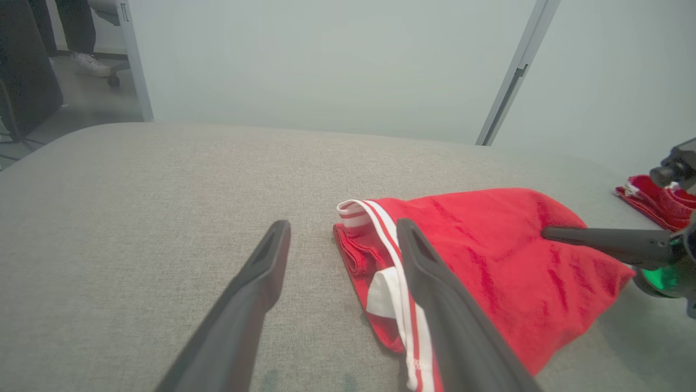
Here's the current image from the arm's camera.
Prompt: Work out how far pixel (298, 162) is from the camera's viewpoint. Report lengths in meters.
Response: Roughly 0.346 meters.

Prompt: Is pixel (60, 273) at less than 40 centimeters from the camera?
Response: Yes.

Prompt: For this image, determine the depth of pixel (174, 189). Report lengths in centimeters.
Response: Roughly 27.2 centimeters.

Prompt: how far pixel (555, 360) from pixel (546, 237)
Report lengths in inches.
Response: 3.7 inches or so.

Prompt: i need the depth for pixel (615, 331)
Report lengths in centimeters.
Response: Roughly 21.3 centimeters.

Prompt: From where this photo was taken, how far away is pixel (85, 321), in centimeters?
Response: The camera is 16.1 centimeters from pixel (85, 321).

